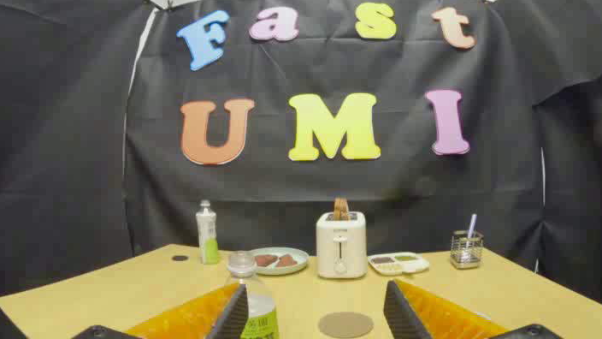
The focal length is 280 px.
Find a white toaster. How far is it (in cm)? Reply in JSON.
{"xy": [341, 234], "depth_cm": 63.3}
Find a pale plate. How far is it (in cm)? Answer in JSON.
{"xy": [280, 252], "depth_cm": 83.1}
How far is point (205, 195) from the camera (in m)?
0.949
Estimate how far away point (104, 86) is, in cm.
76.3
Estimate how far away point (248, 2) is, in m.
1.057
